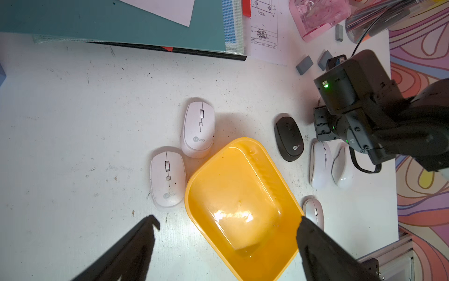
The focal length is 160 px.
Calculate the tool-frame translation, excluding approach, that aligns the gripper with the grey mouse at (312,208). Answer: The in-plane displacement from the gripper axis to the grey mouse at (312,208) amounts to 216 mm right and 230 mm down.
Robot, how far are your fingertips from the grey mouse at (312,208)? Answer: The Euclidean distance from the gripper fingertips to the grey mouse at (312,208) is 378 mm.
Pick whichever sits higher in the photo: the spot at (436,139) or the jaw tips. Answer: The spot at (436,139) is higher in the photo.
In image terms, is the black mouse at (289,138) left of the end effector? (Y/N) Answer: N
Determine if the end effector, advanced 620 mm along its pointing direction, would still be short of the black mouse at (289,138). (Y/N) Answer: N
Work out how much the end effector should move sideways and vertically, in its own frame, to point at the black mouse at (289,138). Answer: The alignment correction needed for the black mouse at (289,138) in the tool frame is 145 mm right and 71 mm down.
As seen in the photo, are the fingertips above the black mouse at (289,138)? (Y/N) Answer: N.
